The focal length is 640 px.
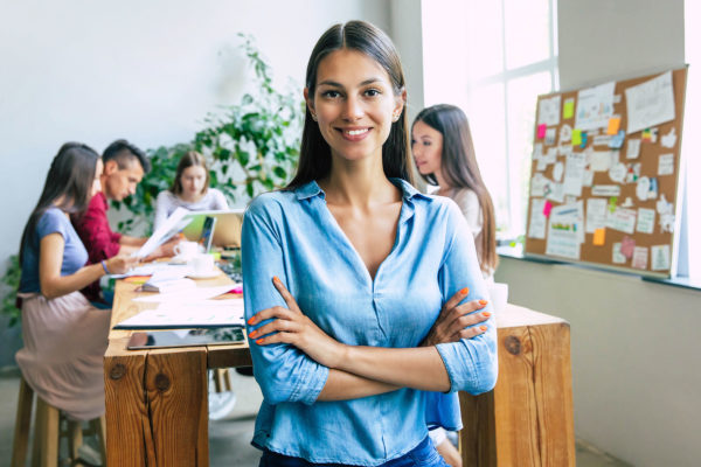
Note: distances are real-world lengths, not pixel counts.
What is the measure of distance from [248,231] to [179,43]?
421 cm

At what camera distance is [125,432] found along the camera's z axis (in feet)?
4.28

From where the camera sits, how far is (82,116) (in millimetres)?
4746

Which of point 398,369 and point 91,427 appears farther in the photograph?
point 91,427

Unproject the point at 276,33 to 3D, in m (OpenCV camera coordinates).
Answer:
(-0.59, -1.61, 5.16)

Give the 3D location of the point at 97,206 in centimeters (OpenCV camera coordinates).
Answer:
(-117, -13, 296)

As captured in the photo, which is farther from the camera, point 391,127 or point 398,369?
point 391,127

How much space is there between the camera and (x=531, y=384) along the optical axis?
1396 millimetres

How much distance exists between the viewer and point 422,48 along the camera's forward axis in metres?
4.82

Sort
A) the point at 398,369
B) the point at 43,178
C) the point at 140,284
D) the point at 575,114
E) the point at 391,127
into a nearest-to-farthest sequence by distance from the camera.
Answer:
the point at 398,369, the point at 391,127, the point at 140,284, the point at 575,114, the point at 43,178

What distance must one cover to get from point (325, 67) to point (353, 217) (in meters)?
0.29

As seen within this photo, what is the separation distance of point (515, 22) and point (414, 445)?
12.0 feet

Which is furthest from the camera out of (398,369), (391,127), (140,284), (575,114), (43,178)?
(43,178)

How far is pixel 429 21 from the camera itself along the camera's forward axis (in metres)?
4.81

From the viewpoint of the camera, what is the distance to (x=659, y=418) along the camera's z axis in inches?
103

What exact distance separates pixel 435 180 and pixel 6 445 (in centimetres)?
244

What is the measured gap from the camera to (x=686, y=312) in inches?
97.0

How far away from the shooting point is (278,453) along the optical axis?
1.16 m

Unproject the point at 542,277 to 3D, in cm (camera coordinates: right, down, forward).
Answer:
(100, 23, 336)

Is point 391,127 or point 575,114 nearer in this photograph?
point 391,127

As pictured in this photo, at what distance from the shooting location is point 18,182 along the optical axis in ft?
15.2

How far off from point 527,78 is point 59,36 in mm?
3335

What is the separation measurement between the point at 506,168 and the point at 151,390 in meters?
3.54
